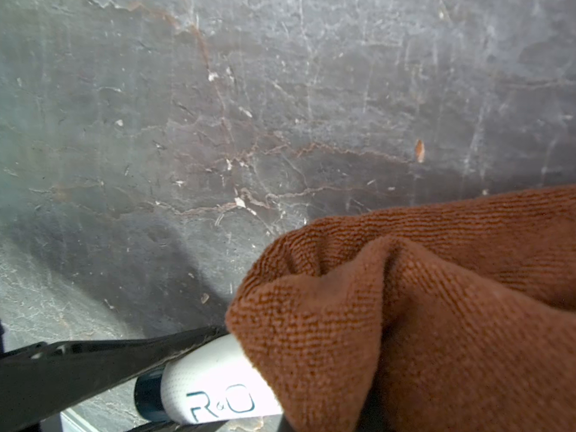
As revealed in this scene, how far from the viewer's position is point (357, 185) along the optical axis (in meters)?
0.11

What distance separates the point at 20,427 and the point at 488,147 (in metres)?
0.17

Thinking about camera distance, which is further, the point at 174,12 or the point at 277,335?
the point at 174,12

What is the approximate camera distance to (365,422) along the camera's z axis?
65mm

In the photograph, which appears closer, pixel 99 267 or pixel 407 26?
pixel 407 26

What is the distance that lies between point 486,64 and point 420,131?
25 millimetres

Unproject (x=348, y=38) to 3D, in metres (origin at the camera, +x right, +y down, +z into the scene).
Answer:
(0.021, -0.056, 0.096)

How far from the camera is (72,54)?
0.15 metres

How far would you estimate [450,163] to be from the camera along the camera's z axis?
90 millimetres

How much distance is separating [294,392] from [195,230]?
3.84 inches

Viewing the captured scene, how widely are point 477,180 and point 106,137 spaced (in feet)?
0.55

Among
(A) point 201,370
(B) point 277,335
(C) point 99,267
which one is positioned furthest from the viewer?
(C) point 99,267

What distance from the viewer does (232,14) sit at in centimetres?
11.4

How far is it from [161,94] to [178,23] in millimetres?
28

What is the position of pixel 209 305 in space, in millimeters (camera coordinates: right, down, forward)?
(-39, 43, 154)

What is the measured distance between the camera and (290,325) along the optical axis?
0.07m

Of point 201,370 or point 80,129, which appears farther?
point 80,129

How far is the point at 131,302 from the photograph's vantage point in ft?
0.59

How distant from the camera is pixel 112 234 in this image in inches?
6.87

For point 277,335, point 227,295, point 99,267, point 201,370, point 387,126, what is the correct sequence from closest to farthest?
point 277,335, point 387,126, point 201,370, point 227,295, point 99,267

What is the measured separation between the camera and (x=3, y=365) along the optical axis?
10.8 cm

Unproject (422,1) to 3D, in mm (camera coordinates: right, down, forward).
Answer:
(41, -61, 84)
